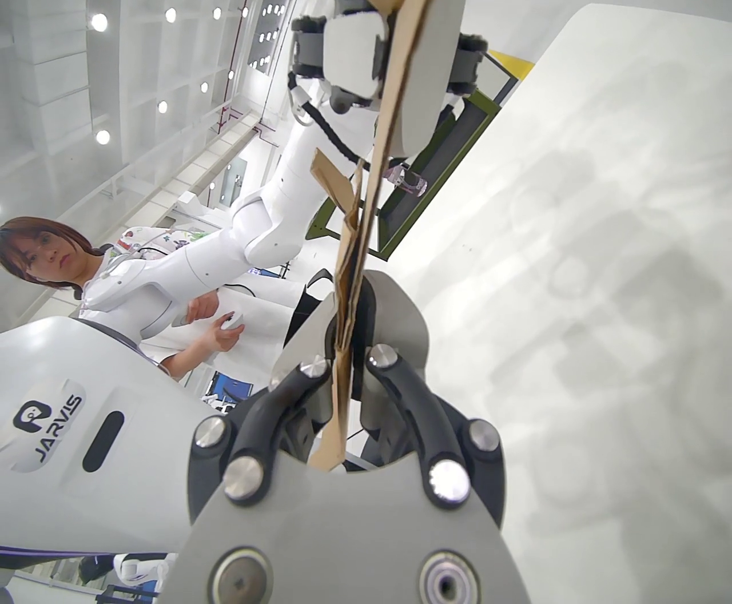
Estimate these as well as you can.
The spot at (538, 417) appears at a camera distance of 10in.
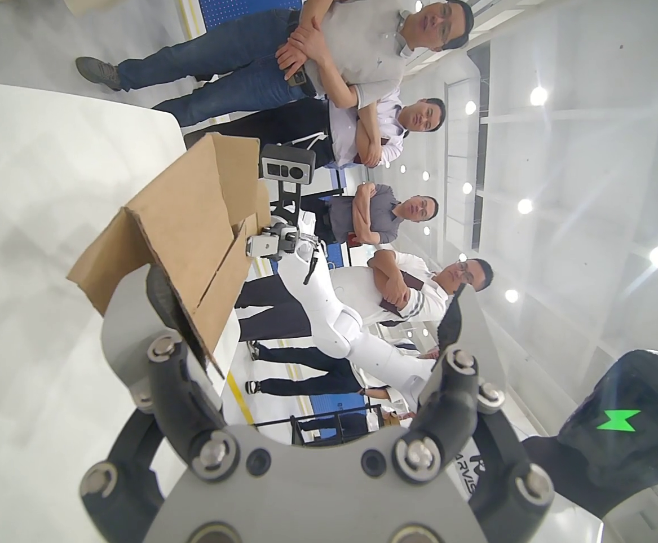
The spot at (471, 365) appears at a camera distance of 3in.
